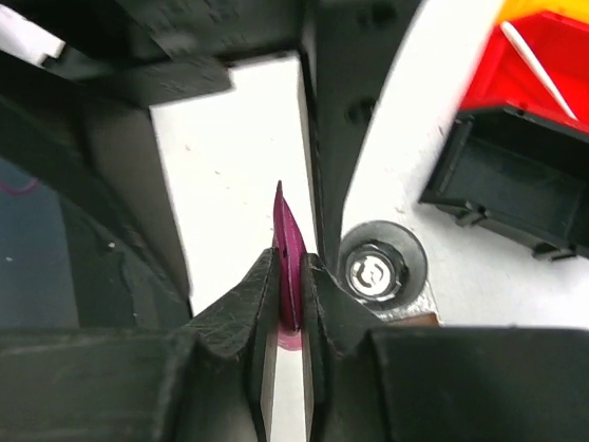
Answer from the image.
Operator: What's the as-the-crow-flies distance from the point at [158, 16] to the point at [8, 176], in m? Return JSON.
Robot: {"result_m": 0.58}
Operator: How far off is the point at [547, 127] from whoever took this picture, in m? Return JSON.
Robot: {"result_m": 0.41}
Operator: What depth does the camera see the point at [8, 176] at, in m? Return JSON.
Robot: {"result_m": 0.55}
Operator: What's the depth to the point at [23, 298], in m? Return JSON.
Robot: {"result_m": 0.52}
Operator: Figure out whether the point at [48, 218] or the point at [158, 16] is nearer the camera. Return JSON.
Robot: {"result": "point at [158, 16]"}
Operator: Report the depth value at the point at [462, 12]. (in m) Return JSON.
Robot: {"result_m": 0.53}
